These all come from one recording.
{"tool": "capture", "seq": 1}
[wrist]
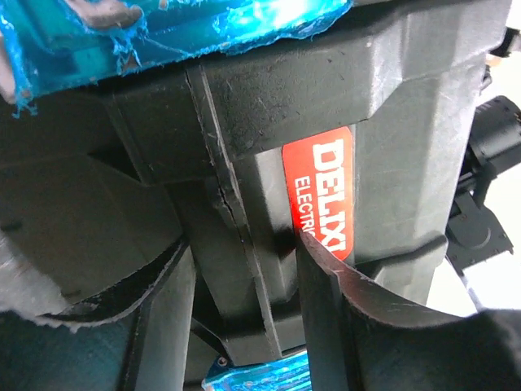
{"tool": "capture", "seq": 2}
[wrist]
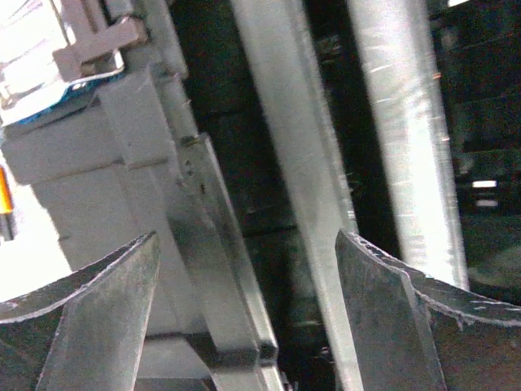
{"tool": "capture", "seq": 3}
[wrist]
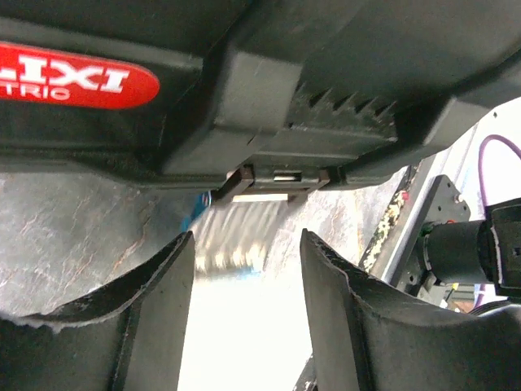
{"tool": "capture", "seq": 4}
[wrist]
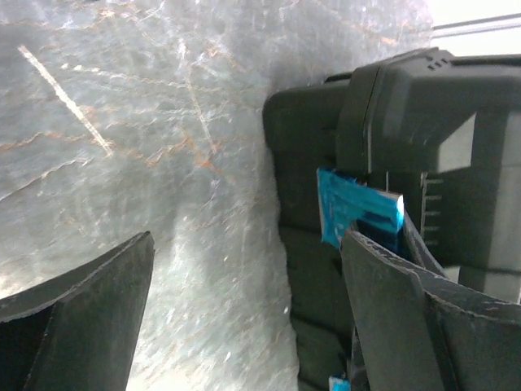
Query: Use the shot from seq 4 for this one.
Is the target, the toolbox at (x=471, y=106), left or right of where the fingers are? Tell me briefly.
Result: Right for the toolbox at (x=471, y=106).
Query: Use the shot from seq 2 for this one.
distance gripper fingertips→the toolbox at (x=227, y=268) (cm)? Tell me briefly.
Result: Around 1.5 centimetres to the toolbox at (x=227, y=268).
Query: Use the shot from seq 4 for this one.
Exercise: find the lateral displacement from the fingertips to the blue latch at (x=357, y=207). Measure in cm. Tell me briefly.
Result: About 7.7 centimetres right.
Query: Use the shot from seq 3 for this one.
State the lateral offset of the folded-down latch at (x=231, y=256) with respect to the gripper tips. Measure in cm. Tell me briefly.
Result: Best guess: 1.3 centimetres left.
